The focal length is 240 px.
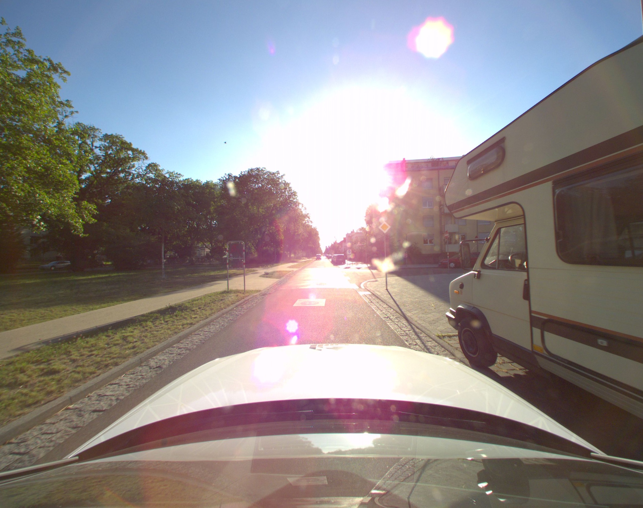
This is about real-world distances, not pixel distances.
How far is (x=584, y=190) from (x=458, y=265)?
138 cm

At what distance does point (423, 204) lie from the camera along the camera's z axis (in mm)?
35495

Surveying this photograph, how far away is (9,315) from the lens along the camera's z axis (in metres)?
5.71

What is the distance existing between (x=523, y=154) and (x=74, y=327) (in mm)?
8126

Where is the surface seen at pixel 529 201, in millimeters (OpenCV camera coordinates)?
(1820, -455, 2154)

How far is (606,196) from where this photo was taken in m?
2.25

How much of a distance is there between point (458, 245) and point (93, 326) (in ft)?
23.9

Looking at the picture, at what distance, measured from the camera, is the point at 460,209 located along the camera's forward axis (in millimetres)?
3209

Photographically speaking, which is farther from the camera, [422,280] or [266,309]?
[422,280]

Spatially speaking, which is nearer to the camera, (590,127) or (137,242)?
(590,127)

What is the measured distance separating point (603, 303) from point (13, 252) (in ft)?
129

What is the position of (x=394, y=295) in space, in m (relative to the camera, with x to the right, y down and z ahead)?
(2.60, 1.60, 9.11)

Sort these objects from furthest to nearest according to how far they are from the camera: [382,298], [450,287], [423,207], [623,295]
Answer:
[423,207]
[382,298]
[450,287]
[623,295]

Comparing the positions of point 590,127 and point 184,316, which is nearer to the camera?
point 590,127

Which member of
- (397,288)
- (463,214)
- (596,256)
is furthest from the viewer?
(397,288)

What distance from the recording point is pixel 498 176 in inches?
98.8

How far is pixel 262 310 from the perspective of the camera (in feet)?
23.1

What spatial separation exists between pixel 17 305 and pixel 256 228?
87.6 feet

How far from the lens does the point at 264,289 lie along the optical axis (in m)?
12.0

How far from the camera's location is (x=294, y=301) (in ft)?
26.8

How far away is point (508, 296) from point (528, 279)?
47cm

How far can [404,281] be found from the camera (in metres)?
13.0

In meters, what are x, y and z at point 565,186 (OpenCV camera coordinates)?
(1.85, -0.51, 1.86)
